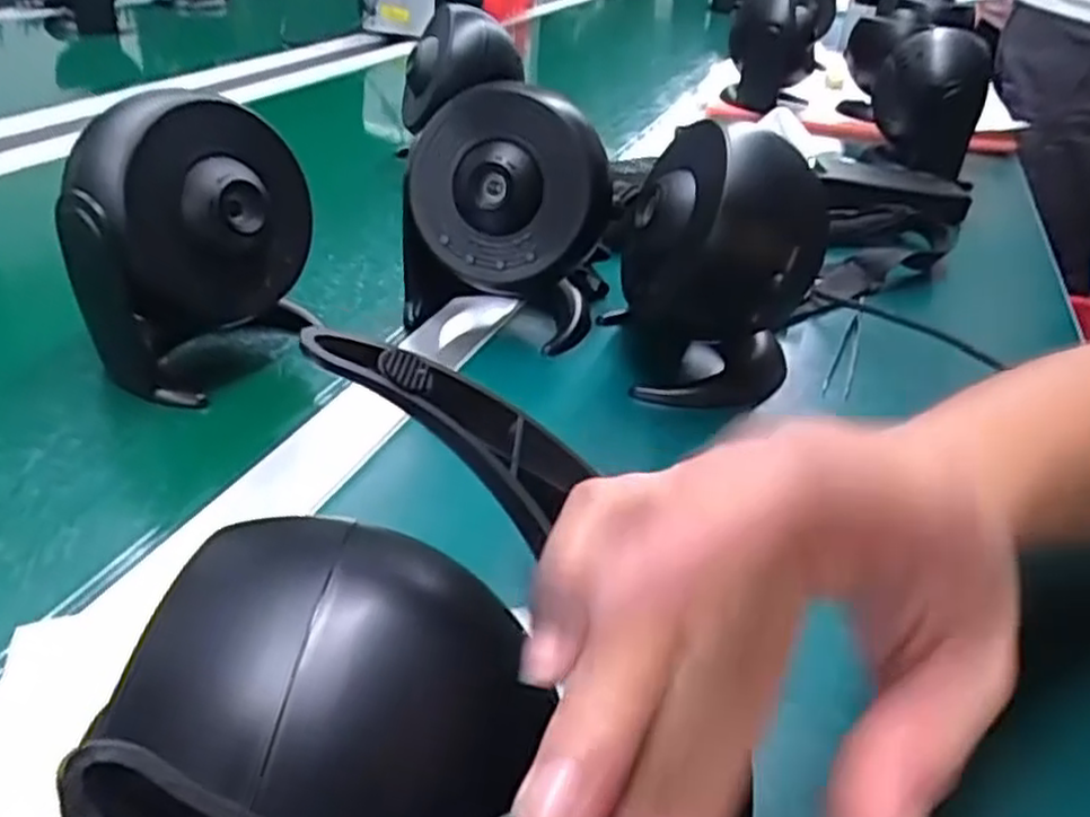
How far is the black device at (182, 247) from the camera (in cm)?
42.6
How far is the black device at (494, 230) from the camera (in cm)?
48.9
